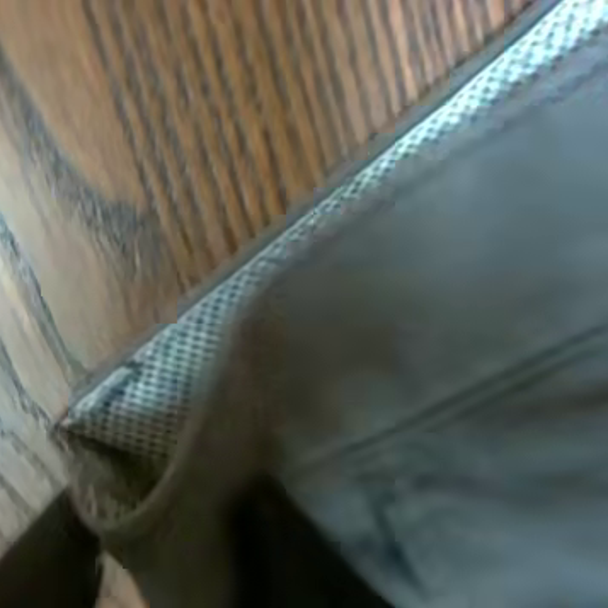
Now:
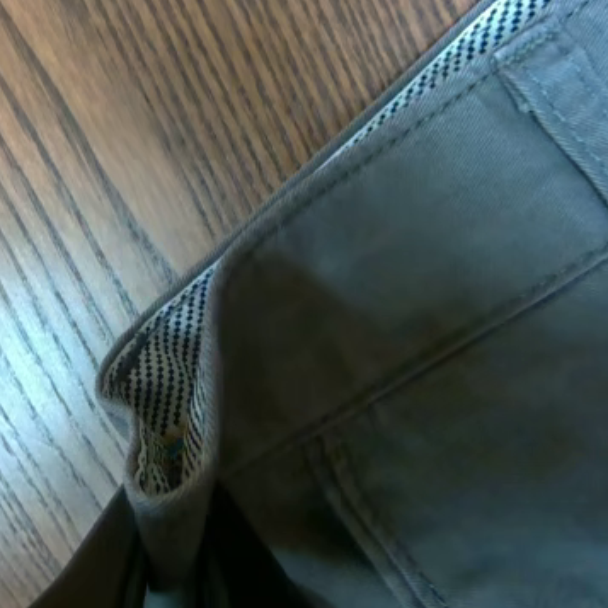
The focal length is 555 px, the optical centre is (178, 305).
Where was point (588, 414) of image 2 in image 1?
[546, 380]
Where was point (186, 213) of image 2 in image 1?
[67, 21]
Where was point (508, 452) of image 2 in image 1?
[446, 418]
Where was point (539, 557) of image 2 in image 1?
[451, 542]
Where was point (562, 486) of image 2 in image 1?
[497, 462]
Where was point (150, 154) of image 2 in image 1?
out of view
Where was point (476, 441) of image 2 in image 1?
[411, 402]
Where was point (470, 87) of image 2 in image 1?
moved
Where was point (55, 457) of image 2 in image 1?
out of view
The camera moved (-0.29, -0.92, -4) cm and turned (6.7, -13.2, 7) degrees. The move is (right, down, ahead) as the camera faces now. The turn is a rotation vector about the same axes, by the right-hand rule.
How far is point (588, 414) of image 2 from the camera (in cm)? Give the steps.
Same point in image 1: (546, 380)
Lens distortion: small
Corrected for the turn = (546, 380) rotated by (-6.7, 13.2, -7) degrees = (792, 406)
Disparity in x = 792 - 588 = 204 px
Pixels from centre = 792 - 178 = 614 px
Depth = (focal length × move right - pixels from centre × move ahead) / disparity = (555 × (-0.29) - 614 × (-4)) / 204 = (-160.95 - (-2456)) / 204 = 2295.05 / 204 = 11.3 cm
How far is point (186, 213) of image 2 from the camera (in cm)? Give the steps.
Same point in image 1: (67, 21)
Lens distortion: small
Corrected for the turn = (67, 21) rotated by (-6.7, 13.2, -7) degrees = (171, 111)
Disparity in y = 111 - 213 = -102 px
Pixels from centre = 111 - 305 = -194 px
Depth = (focal length × move down - pixels from centre × move ahead) / disparity = (555 × (-0.92) - (-194) × (-4)) / (-102) = (-510.6 - 776) / (-102) = -1286.6 / (-102) = 12.6 cm
